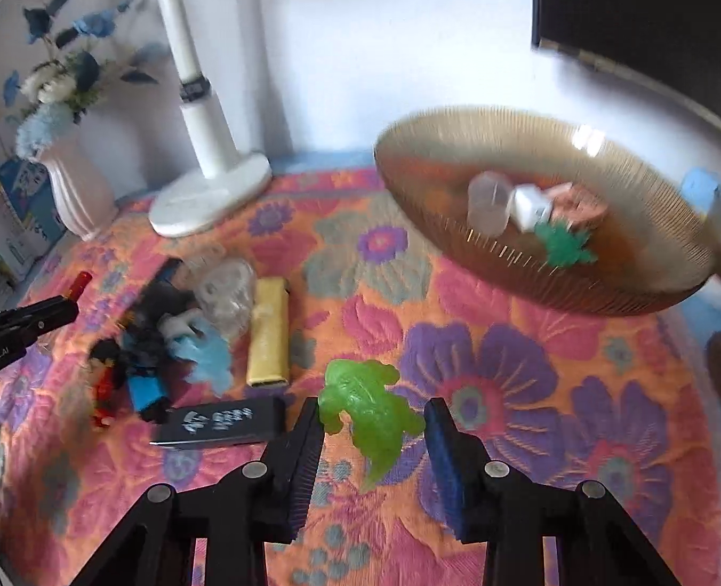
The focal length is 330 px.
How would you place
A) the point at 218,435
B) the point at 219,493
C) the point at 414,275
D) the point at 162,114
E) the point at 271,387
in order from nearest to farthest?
the point at 219,493 < the point at 218,435 < the point at 271,387 < the point at 414,275 < the point at 162,114

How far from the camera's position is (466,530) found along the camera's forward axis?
0.058 metres

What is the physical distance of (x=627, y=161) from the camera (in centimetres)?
22.2

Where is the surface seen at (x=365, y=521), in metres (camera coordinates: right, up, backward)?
(0.002, -0.102, -0.122)

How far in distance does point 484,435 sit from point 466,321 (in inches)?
2.86

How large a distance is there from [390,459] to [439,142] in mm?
278

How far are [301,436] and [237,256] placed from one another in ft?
0.688

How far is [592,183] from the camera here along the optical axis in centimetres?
25.9

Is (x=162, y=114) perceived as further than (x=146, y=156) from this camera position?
No

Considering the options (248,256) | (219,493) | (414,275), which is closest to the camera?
(219,493)

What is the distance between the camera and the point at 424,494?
0.128m

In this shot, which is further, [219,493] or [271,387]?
[271,387]

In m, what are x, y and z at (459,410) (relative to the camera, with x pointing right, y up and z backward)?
(0.051, -0.059, -0.155)

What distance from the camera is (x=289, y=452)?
81 millimetres

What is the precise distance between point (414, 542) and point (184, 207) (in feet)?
1.198

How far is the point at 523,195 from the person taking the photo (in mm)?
240

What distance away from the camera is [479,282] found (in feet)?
0.705

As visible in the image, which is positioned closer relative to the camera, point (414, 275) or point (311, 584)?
point (311, 584)

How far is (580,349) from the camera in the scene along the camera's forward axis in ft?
0.552

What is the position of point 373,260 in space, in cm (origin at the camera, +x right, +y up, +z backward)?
(1.0, 2.4, -24.1)

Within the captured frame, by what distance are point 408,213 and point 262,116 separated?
32.7cm

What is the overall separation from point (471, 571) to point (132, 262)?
38.2cm

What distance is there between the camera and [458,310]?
0.655 ft
